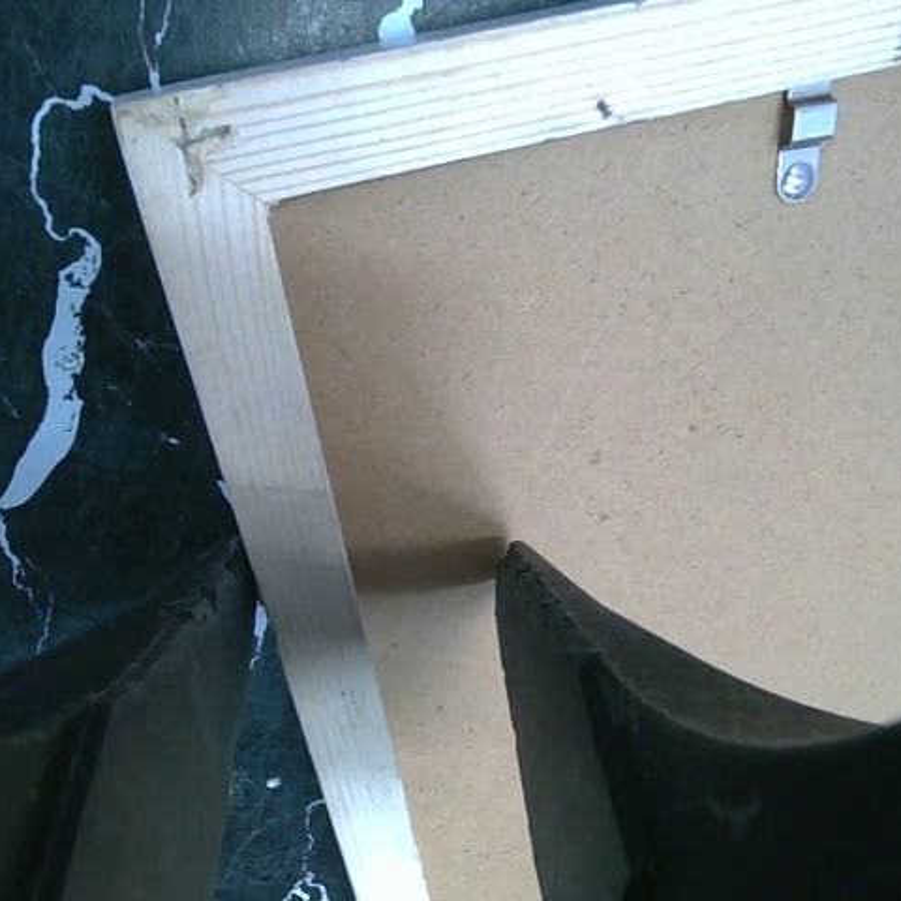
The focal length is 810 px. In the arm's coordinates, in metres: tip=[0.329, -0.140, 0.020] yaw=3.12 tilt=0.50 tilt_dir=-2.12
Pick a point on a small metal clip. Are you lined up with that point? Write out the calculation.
Small metal clip: at (813, 107)
Spot straight below the gripper: (367, 540)
Gap right in the image ~ 0.076 m
Gap up in the image ~ 0.076 m
Image right, in the arm's axes = (cos(yaw), sin(yaw)) = (cos(3.12), sin(3.12)) = (-1.000, 0.022)
Image up, in the arm's axes = (-sin(yaw), cos(yaw)) = (-0.022, -1.000)
Move = gap right * image right + gap up * image up = 0.076 * (-1.000, 0.022) + 0.076 * (-0.022, -1.000) = (-0.078, -0.074) m
Target = tip + move = (0.329, -0.140) + (-0.078, -0.074) = (0.251, -0.214) m
Length of the move = sqrt((-0.078)**2 + (-0.074)**2) = 0.108 m
Lined up (within 0.02 m)? 0.108 >= 0.02, so no
